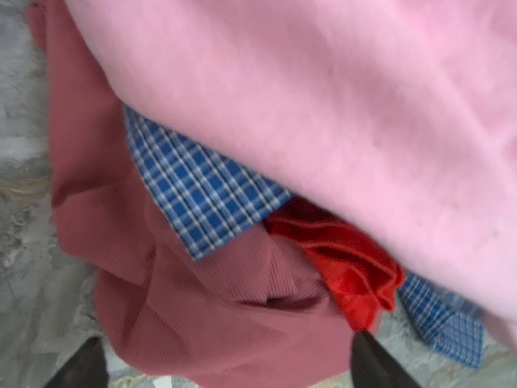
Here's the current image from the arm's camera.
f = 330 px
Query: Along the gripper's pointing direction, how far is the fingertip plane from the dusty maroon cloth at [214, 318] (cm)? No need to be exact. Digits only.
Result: 3
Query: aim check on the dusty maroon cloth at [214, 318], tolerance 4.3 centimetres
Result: Yes
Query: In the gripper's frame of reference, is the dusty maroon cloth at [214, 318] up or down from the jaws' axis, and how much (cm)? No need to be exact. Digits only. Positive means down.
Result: 3
